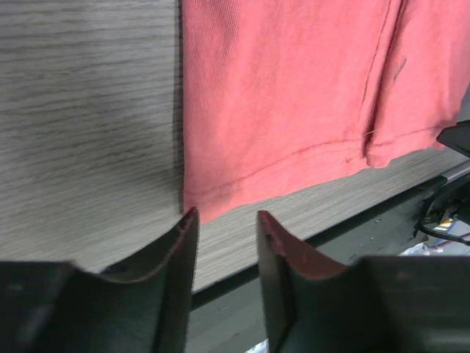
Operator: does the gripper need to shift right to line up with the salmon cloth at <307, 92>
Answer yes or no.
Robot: Yes.
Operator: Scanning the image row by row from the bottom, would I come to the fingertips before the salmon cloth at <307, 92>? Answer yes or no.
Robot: Yes.
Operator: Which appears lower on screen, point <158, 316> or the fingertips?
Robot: Point <158, 316>.
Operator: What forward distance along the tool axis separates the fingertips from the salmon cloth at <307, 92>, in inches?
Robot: 2.5
